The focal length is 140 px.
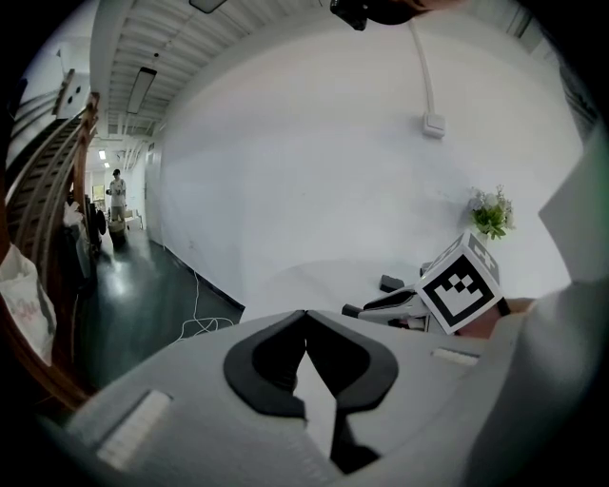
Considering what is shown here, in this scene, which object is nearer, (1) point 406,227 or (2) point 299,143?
(1) point 406,227

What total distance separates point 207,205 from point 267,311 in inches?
43.52

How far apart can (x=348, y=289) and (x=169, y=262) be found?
7.222 feet

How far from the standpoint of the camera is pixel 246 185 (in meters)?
0.793

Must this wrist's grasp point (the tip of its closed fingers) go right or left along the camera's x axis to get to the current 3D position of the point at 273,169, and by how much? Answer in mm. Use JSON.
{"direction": "left", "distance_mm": 164}

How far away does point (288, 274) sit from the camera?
0.367 metres

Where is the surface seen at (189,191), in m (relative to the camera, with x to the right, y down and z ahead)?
(-1.059, -0.473, 1.094)

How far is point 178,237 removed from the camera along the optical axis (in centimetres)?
137.2

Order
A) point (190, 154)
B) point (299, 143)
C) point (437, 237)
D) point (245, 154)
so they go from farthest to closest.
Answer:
point (190, 154), point (245, 154), point (299, 143), point (437, 237)

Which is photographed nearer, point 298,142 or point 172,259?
point 298,142

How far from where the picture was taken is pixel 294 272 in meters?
0.380

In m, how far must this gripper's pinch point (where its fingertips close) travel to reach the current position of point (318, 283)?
0.240

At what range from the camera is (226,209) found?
2.968 ft

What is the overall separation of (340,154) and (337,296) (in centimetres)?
56.2

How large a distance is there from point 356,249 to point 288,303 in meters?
0.440

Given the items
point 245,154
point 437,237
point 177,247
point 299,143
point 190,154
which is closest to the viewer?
point 437,237

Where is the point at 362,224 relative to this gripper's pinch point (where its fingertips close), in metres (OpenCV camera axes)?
(0.239, -0.126, 0.467)

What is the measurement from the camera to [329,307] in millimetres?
268

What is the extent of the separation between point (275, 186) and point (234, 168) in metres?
0.361

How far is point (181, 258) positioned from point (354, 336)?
6.762 ft

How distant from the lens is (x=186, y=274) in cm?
136.6

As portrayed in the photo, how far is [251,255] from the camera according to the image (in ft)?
2.900

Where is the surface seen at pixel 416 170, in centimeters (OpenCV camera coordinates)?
(44.0, -27.9, 44.0)

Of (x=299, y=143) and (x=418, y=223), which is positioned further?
(x=299, y=143)

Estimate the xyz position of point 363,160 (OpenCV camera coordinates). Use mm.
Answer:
(249, -338, 517)

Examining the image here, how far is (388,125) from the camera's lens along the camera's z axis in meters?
0.437

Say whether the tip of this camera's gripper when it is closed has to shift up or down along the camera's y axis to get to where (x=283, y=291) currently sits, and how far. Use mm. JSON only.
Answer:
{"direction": "down", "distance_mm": 52}
